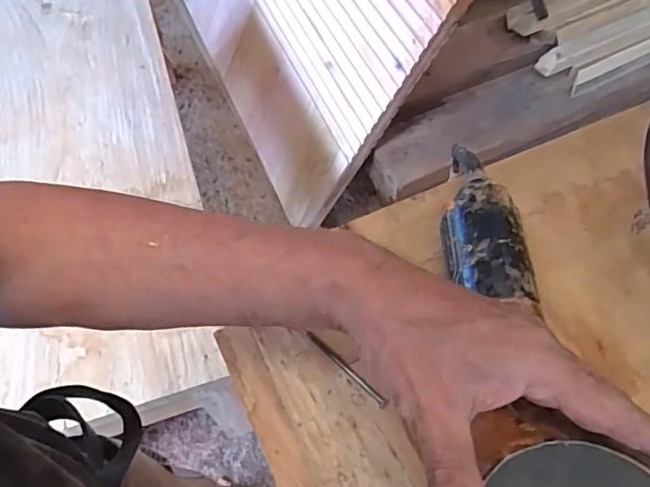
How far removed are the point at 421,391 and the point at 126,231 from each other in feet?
0.58

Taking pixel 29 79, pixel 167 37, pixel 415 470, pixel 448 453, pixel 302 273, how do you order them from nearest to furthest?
pixel 448 453 → pixel 302 273 → pixel 415 470 → pixel 29 79 → pixel 167 37

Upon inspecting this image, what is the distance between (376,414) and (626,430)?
15.9 centimetres

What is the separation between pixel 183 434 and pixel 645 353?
1115 mm

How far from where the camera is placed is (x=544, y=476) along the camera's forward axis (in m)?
0.26

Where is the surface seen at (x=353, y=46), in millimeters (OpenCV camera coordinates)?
(63, -430, 1252)

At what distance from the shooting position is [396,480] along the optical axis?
0.36 m

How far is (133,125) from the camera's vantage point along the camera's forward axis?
48.45 inches

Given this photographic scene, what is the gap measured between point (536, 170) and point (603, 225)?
0.07 metres

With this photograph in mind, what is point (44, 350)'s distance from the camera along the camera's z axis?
3.226 ft

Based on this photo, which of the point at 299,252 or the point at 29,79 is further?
the point at 29,79

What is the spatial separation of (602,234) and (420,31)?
2.497 ft

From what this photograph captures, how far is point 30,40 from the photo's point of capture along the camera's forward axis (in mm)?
1357

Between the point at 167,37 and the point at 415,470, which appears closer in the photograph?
the point at 415,470

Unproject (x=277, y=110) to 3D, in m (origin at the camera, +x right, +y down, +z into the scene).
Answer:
(-0.129, -0.357, 1.549)

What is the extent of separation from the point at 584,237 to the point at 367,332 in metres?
0.24

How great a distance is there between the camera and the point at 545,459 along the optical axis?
10.31 inches

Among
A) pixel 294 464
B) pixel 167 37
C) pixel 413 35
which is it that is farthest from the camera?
pixel 167 37

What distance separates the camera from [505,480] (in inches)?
10.21

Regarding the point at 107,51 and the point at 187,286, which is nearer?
the point at 187,286

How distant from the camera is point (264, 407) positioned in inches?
16.86

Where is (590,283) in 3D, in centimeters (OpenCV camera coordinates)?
(19.0, 2.9, 41.1)

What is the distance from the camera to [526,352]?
0.26 meters
